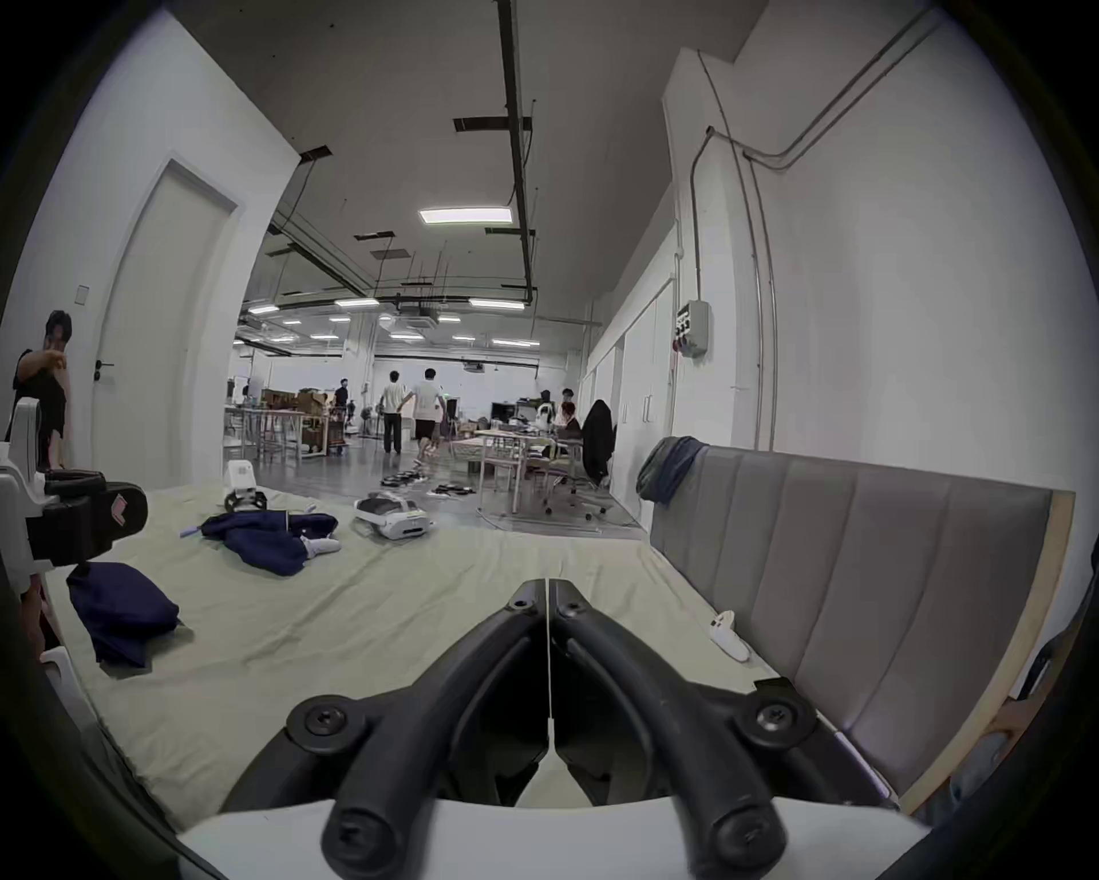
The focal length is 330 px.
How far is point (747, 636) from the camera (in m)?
0.492
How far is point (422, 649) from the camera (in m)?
0.436
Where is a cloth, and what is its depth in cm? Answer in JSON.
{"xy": [669, 459], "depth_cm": 93.7}
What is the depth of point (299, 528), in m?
0.701
